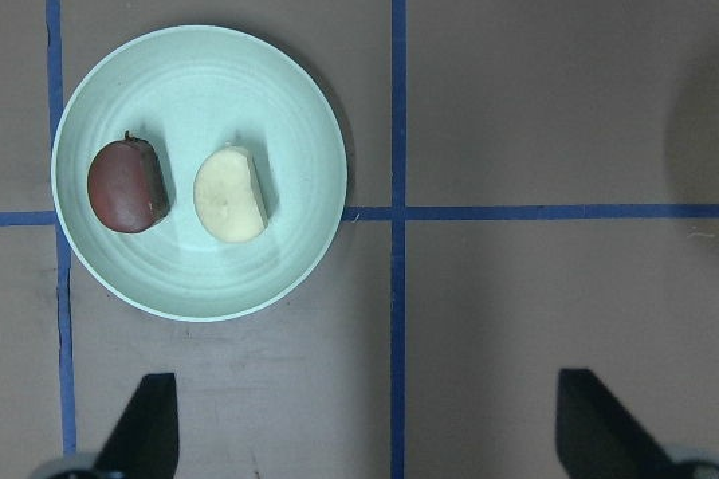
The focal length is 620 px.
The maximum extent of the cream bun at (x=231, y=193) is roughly 6.1 cm.
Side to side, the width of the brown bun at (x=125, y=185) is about 5.0 cm.
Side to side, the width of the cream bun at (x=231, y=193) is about 4.3 cm.
